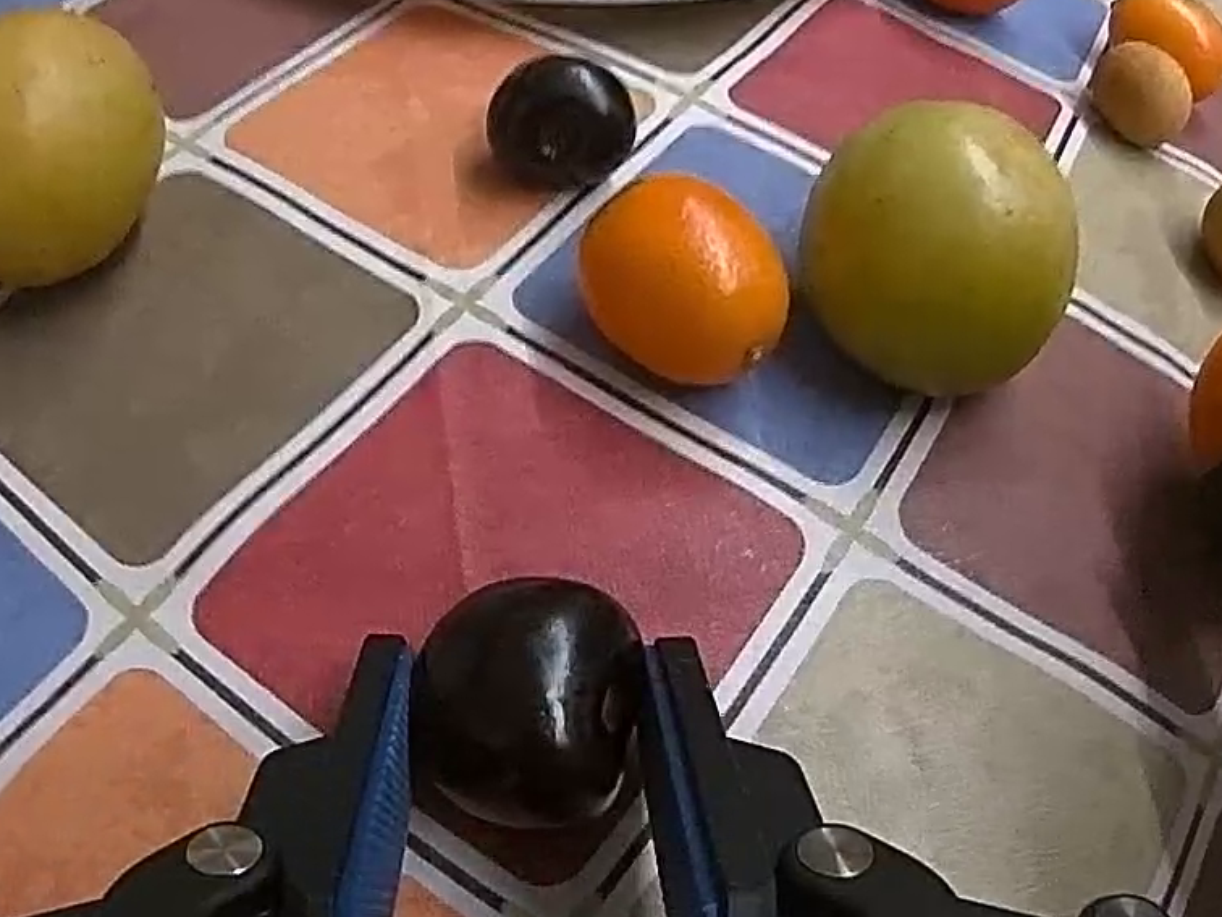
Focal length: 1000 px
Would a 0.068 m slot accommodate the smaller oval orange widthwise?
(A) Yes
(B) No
A
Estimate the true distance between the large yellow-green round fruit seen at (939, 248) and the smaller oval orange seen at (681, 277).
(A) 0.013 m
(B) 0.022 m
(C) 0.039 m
C
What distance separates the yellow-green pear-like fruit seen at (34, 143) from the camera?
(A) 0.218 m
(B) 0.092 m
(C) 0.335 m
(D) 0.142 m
D
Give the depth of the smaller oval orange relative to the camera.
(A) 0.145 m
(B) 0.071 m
A
